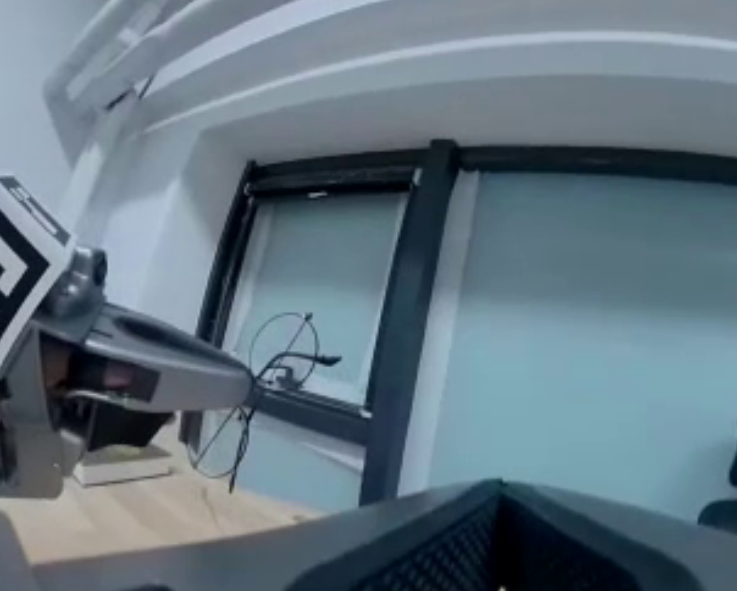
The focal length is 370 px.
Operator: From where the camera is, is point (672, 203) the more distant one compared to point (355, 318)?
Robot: No
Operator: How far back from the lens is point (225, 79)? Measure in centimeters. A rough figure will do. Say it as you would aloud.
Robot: One hundred thirty-seven centimetres
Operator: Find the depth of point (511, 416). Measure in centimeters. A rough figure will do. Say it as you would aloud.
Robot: Eighty-seven centimetres
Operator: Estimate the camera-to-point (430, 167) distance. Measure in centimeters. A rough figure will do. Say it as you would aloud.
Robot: One hundred eight centimetres
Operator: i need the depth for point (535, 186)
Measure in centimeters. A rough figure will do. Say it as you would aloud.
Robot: Ninety-eight centimetres
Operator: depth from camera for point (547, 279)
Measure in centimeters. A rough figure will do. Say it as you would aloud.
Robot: Ninety centimetres
